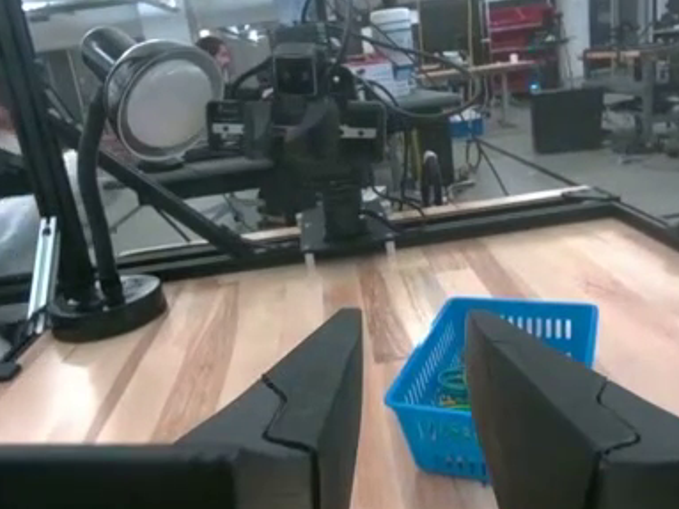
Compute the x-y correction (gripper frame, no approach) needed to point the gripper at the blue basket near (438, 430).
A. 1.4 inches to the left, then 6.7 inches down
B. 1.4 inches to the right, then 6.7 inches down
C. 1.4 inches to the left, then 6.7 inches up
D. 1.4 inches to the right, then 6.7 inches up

B. 1.4 inches to the right, then 6.7 inches down

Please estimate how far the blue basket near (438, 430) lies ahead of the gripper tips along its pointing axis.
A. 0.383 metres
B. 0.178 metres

B. 0.178 metres

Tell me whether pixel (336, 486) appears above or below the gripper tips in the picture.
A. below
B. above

A. below

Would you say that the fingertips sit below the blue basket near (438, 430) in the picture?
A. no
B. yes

A. no

